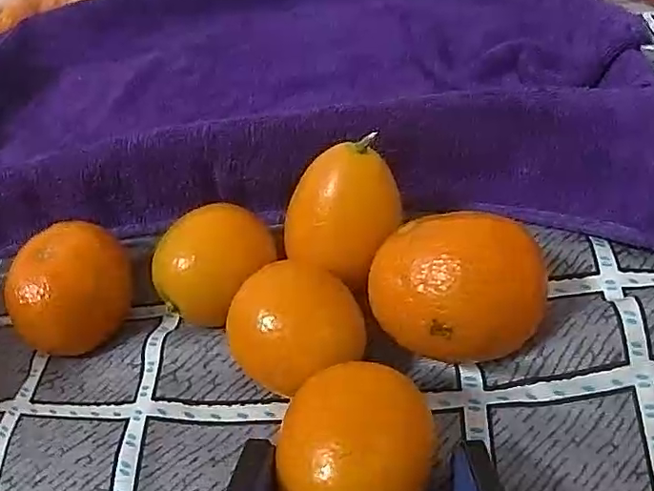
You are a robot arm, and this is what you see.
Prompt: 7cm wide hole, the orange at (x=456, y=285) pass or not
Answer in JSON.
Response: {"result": true}

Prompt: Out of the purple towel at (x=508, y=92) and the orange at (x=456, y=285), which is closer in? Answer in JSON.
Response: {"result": "orange"}

